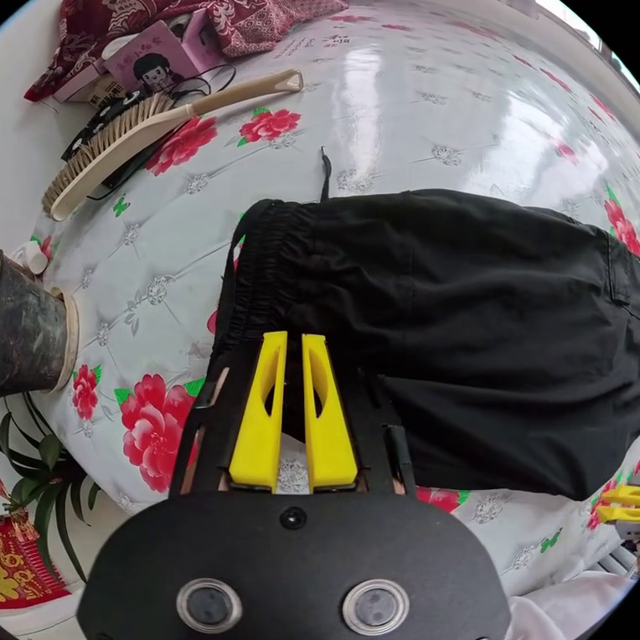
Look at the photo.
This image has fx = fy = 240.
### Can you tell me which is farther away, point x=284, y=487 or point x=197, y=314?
point x=197, y=314

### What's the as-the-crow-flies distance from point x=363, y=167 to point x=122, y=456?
17 inches

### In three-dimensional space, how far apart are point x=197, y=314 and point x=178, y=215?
5 inches

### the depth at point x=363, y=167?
9 inches

